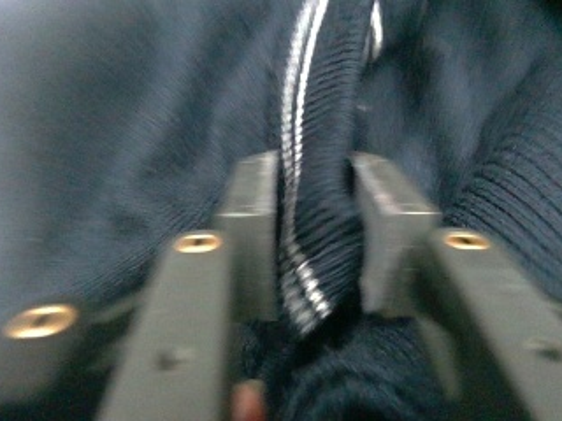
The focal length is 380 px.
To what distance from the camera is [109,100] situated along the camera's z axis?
0.175 metres

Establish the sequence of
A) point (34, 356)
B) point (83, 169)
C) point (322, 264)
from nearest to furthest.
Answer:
point (34, 356) < point (322, 264) < point (83, 169)

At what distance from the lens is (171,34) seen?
0.175m

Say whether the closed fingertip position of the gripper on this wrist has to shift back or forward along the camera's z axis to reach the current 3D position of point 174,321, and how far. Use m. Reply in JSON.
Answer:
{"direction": "back", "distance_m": 0.047}

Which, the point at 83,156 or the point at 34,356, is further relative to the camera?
the point at 83,156

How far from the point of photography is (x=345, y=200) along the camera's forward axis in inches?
4.45

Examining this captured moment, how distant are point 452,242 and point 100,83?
167 mm

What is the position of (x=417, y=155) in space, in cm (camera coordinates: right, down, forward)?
(5.4, -2.2, 15.0)

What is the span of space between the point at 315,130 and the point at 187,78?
7.5 centimetres

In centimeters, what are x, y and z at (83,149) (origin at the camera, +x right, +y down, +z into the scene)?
(-8.7, -2.7, 17.0)

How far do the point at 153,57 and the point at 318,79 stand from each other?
0.290 feet

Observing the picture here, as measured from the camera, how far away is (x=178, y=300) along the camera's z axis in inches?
2.56

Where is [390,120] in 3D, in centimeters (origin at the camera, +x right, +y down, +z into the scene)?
(4.7, -3.8, 16.0)

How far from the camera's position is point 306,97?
0.130 meters

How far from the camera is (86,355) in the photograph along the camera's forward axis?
62mm

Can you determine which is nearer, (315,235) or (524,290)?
(524,290)

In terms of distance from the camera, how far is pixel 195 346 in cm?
5.6

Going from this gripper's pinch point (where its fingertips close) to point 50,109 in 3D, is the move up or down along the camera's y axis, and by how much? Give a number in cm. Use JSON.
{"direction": "up", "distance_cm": 4.1}

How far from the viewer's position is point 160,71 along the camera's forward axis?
0.173 meters

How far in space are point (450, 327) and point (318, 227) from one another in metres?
0.048

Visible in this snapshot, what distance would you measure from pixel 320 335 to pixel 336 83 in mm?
82

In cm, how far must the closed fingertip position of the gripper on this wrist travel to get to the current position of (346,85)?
4.6

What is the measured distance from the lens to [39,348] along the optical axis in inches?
2.34

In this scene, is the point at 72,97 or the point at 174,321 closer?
the point at 174,321

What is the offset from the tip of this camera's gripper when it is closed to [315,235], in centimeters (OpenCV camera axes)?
(0.2, 1.2, 0.0)

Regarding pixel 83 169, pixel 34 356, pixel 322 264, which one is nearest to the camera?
pixel 34 356

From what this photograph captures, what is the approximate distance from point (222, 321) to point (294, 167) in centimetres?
7.1
